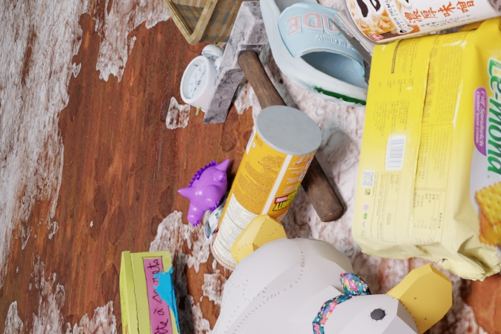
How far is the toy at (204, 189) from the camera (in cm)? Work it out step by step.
Opposite edges: (230, 159), (193, 226)
Physical size across the view ≈ 11.0 cm
Size in pixels = √((230 - 193)² + (226 - 159)²) = 77 px
Focal length ≈ 680 px
Depth = focal length · physical size / size in pixels = 680 · 11.0 / 77 = 97.1 cm
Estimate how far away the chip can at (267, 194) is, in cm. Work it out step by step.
Opposite edges: (298, 110), (225, 268)
Physical size across the view ≈ 20.5 cm
Size in pixels = √((298 - 225)² + (268 - 110)²) = 174 px
Depth = focal length · physical size / size in pixels = 680 · 20.5 / 174 = 80.1 cm
